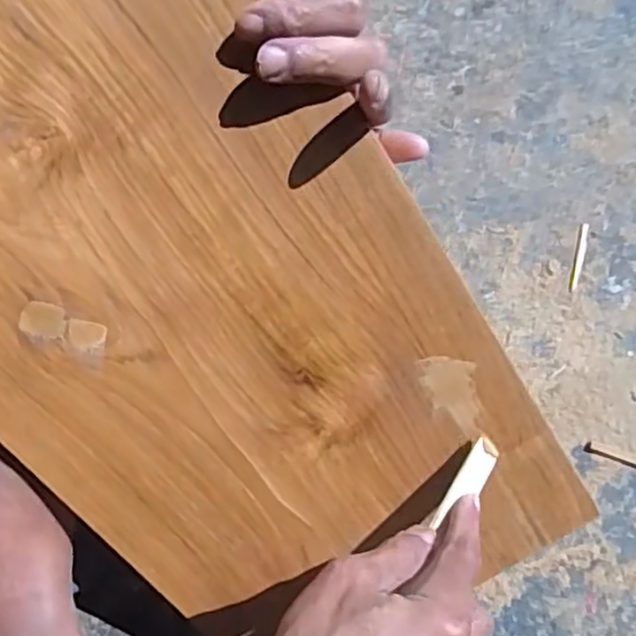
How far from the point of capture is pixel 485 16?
63.6 cm

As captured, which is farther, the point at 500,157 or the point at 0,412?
the point at 500,157

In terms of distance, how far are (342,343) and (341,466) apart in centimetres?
7.7

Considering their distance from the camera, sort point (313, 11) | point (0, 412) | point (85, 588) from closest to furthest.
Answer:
point (313, 11) → point (0, 412) → point (85, 588)

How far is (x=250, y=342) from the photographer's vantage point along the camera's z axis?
36.9cm

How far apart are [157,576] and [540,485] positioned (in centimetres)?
24.4

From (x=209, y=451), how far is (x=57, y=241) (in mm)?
140

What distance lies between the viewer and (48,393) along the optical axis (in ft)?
1.204

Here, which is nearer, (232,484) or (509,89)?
(232,484)

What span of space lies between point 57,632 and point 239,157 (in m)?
0.298

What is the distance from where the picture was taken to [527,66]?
0.623 meters

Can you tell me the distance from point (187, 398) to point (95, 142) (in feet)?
0.456

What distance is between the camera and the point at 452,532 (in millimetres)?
350

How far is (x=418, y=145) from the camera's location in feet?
1.149

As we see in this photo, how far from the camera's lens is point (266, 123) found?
331 millimetres

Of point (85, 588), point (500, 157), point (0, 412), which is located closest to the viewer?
point (0, 412)

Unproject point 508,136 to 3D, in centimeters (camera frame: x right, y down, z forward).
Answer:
(16.1, -15.2, 60.7)

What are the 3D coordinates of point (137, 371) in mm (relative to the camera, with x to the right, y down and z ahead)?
(-98, 29, 368)

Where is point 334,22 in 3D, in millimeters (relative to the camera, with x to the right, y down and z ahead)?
(7, -128, 314)

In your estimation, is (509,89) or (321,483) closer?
(321,483)

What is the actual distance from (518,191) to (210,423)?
1.146ft

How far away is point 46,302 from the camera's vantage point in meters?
0.349

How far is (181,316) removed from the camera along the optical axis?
1.180 ft
